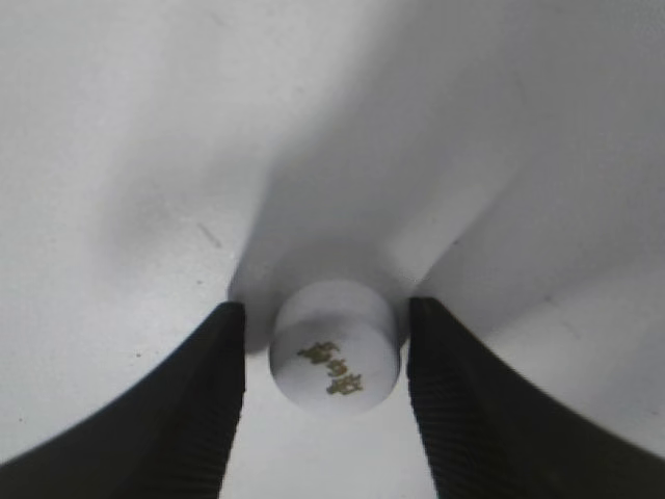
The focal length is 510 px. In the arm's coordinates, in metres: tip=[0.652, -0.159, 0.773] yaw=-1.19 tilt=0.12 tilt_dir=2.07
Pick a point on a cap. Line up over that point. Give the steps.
Cap: at (335, 353)
Where the gripper would land: (330, 337)
Offset right in the image ≈ 0.003 m
Offset up in the image ≈ 0.008 m (measured parallel to the ground, though from here the point appears below the landing spot)
Image right, in the arm's axes = (cos(yaw), sin(yaw)) = (cos(-1.19), sin(-1.19)) = (0.372, -0.928)
Image up, in the arm's axes = (-sin(yaw), cos(yaw)) = (0.928, 0.372)
Move = offset right · image right + offset up · image up = 0.003 · (0.372, -0.928) + 0.008 · (0.928, 0.372) = (0.009, 0.000) m
Goal = tip + move = (0.652, -0.159) + (0.009, 0.000) = (0.661, -0.159) m
Length of the move = √(0.009² + 0.000²) = 0.009 m
Lined up before the move (within 0.02 m)? 0.009 < 0.02, so yes
